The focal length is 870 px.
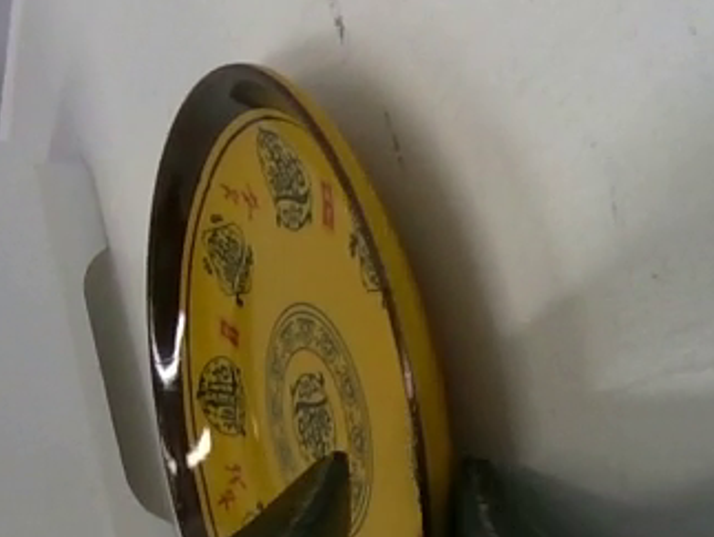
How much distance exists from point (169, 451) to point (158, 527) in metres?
0.09

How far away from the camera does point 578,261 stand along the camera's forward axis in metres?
0.12

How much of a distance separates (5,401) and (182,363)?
0.331ft

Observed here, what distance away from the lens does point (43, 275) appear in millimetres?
344

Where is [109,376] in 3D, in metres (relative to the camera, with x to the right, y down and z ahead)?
(-0.099, 0.044, 0.356)

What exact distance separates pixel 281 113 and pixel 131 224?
175 millimetres

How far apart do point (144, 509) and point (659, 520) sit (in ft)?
0.84

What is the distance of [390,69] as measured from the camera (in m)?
0.16

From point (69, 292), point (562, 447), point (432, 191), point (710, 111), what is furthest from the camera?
point (69, 292)

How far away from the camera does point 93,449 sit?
0.32 metres

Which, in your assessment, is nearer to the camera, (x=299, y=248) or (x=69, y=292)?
(x=299, y=248)

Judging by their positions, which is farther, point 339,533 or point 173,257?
point 173,257

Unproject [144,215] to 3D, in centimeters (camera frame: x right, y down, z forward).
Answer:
(-7.3, -1.8, 31.5)

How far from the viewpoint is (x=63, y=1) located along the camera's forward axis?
396 mm

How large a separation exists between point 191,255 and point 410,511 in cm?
10.7

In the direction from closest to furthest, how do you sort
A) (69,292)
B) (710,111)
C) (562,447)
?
(710,111), (562,447), (69,292)

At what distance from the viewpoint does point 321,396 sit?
18.9 centimetres

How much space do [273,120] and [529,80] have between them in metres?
0.07

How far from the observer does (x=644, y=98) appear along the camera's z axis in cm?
10.6

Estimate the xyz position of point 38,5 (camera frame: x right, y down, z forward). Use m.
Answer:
(-0.149, -0.122, 0.442)

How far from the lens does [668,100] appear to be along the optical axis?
102 millimetres

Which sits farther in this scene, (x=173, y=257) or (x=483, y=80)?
(x=173, y=257)

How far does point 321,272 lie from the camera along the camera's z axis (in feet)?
0.60
